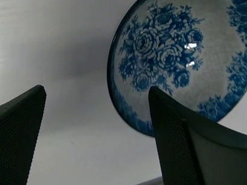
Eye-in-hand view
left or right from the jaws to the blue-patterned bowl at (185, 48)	right
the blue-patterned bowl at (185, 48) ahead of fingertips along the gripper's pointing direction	2.4 in
